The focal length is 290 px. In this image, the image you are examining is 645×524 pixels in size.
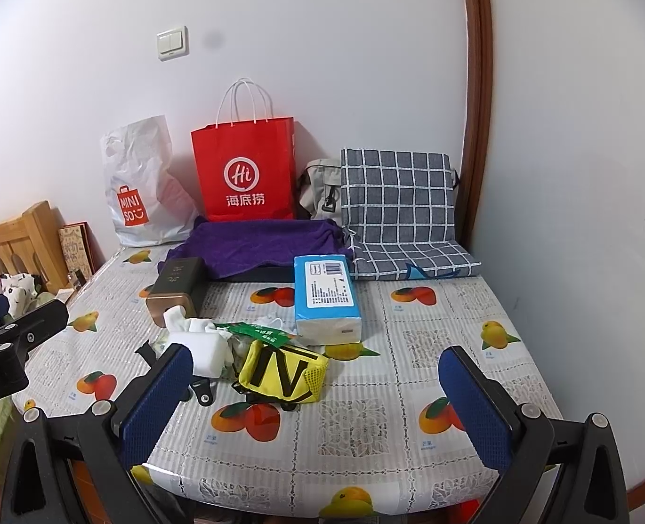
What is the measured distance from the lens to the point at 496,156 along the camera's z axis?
0.622 m

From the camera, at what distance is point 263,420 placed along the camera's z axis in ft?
0.981

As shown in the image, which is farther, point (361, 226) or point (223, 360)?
point (361, 226)

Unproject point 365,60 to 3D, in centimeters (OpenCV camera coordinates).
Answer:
(11.1, -50.4, 59.6)

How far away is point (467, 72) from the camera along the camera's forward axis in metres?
0.596

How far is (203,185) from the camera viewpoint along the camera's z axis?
0.656m

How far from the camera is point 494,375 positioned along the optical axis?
1.101 ft

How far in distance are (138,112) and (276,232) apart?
1.802 feet

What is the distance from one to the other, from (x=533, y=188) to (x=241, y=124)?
26.14 inches

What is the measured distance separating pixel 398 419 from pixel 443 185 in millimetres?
525

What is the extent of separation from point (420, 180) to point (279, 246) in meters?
0.355

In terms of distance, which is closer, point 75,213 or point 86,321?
point 86,321

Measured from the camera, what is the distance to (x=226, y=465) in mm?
245

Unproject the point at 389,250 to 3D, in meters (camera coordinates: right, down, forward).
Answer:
(0.144, -0.024, 0.610)

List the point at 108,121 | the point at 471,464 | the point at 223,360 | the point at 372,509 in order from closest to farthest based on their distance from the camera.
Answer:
the point at 372,509
the point at 471,464
the point at 223,360
the point at 108,121

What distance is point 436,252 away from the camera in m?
0.582

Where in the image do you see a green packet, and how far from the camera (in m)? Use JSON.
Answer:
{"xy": [259, 334], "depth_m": 0.359}

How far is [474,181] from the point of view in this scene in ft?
2.370

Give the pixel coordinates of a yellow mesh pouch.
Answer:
(285, 372)
